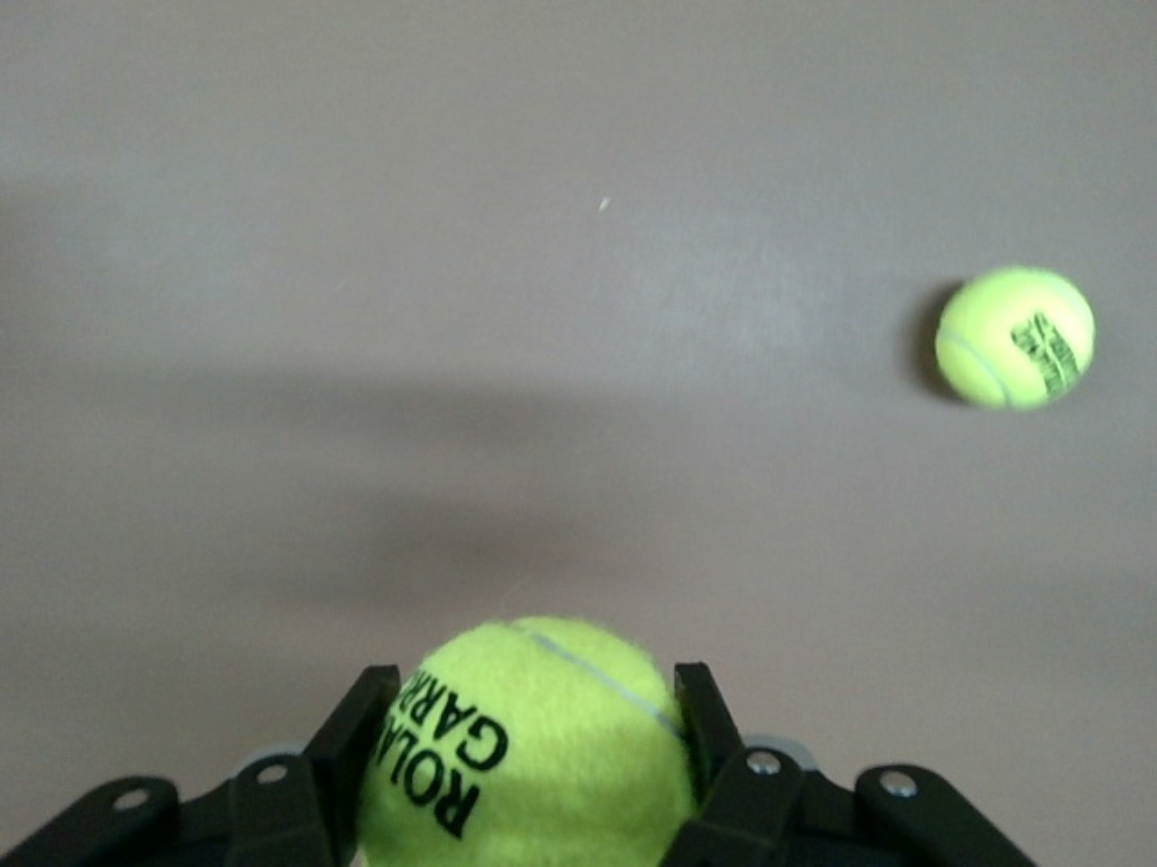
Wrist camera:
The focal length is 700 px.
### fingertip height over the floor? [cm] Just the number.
23.8

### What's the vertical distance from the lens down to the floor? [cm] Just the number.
39.3

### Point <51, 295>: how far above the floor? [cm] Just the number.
0.0

